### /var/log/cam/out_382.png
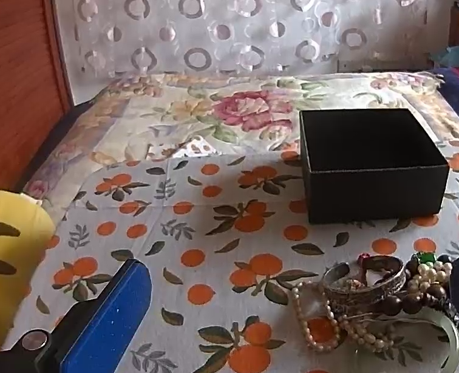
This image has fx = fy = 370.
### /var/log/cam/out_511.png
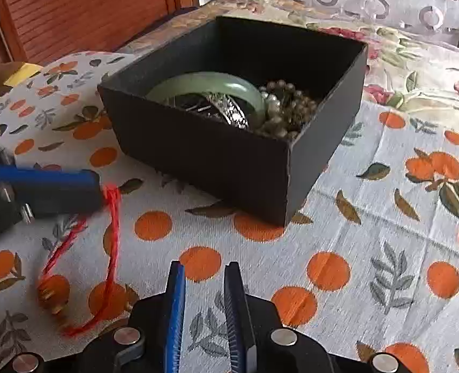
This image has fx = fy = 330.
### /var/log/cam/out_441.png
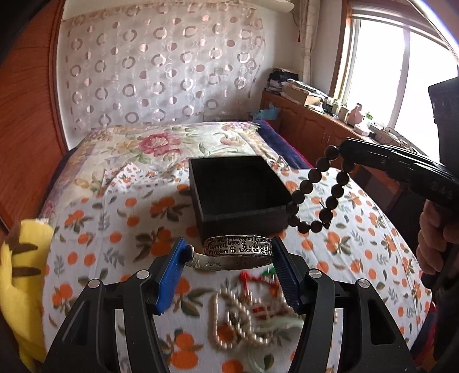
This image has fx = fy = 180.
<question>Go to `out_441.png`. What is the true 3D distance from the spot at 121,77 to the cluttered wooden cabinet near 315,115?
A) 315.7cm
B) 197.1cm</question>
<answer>B)</answer>
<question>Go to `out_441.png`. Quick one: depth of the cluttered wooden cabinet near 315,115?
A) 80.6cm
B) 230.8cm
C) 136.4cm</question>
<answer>C)</answer>
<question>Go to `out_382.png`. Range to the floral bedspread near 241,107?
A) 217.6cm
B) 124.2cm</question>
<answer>B)</answer>
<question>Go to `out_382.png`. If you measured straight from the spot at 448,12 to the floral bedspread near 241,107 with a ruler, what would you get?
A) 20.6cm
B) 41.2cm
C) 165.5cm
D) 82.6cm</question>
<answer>C)</answer>
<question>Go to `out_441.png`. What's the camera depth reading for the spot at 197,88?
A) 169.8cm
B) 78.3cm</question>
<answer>A)</answer>
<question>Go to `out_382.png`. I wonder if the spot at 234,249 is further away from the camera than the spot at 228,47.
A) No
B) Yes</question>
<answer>A)</answer>
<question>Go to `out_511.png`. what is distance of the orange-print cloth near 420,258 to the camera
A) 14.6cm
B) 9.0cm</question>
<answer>A)</answer>
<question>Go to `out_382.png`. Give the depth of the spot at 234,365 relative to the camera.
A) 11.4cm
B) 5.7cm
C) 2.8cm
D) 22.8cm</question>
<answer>D)</answer>
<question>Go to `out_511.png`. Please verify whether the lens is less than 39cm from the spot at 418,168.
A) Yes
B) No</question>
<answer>A)</answer>
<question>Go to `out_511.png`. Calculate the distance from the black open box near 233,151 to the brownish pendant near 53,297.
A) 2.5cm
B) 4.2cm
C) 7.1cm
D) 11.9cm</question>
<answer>D)</answer>
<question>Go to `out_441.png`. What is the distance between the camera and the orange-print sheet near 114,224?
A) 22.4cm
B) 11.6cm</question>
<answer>A)</answer>
